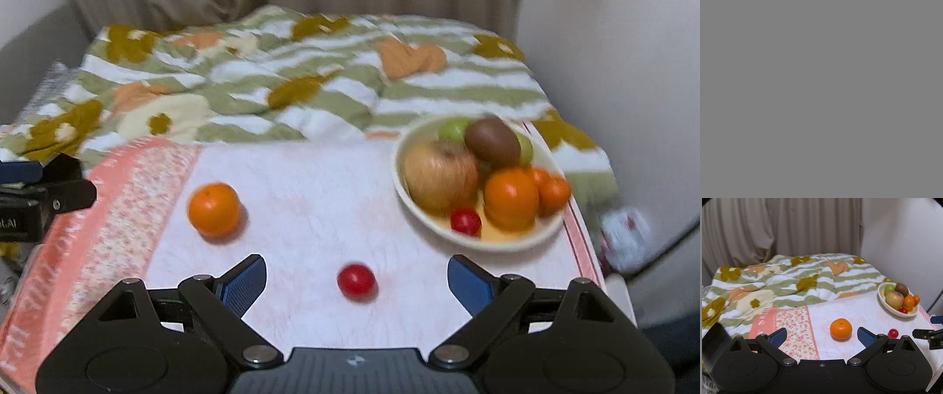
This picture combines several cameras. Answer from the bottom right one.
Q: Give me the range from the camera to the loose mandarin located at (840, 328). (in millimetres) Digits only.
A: 269
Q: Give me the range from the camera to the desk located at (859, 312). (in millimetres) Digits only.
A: 357
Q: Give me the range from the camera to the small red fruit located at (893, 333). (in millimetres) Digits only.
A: 267
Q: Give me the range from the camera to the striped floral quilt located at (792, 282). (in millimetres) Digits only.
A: 787
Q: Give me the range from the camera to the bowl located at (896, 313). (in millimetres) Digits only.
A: 319
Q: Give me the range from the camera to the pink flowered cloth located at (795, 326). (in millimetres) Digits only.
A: 320
